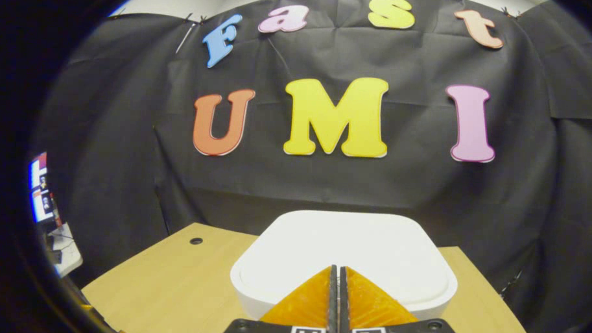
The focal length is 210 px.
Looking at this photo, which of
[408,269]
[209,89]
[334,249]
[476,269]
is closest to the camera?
[408,269]

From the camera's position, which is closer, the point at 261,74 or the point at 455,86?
the point at 455,86

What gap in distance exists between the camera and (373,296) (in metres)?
0.090

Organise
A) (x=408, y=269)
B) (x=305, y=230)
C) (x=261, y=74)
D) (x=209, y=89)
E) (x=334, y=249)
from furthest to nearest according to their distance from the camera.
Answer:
(x=209, y=89) → (x=261, y=74) → (x=305, y=230) → (x=334, y=249) → (x=408, y=269)

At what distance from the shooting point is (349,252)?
0.211 metres

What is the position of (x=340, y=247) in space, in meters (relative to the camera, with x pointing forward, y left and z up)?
(0.222, -0.050, -0.108)

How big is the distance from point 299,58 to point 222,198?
2.323 ft

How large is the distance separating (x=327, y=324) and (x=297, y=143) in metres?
0.686

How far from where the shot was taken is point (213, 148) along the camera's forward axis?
832mm

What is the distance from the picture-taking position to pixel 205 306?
37.0 centimetres

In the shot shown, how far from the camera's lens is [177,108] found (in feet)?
2.899

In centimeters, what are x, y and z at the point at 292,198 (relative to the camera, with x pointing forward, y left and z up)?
(74.4, 1.6, -12.9)

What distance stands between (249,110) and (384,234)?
0.720 meters

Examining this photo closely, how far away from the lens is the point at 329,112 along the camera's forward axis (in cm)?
68.0

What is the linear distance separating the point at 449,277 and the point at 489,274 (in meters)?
0.824

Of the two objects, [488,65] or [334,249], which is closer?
[334,249]

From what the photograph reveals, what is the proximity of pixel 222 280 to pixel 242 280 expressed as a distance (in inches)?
17.89

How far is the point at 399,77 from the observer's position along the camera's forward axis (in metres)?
0.585

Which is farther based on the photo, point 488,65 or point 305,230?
point 488,65

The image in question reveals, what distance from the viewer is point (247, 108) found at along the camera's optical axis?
0.791 metres

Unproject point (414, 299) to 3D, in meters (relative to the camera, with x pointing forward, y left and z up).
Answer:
(0.111, -0.087, -0.120)

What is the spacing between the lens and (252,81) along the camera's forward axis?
78.0cm

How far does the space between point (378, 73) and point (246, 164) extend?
61.9cm
